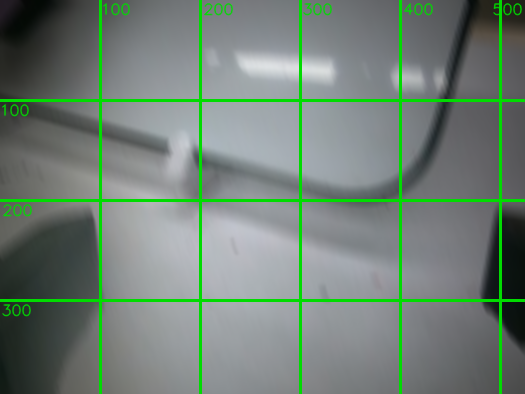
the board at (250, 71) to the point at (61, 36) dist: 125 mm.
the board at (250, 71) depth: 197 mm.
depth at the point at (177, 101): 212 mm.
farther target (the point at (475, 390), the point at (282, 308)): The point at (282, 308).
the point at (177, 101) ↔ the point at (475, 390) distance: 170 mm.
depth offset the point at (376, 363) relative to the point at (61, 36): -97 mm.
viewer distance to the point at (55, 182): 242 mm.
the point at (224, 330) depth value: 162 mm.
